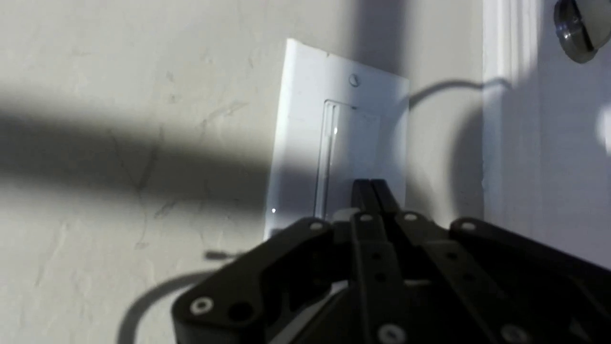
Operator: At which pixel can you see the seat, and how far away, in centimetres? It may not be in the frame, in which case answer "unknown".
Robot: unknown
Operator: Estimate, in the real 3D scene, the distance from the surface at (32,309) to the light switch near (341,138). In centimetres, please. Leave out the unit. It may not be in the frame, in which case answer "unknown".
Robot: 15.0
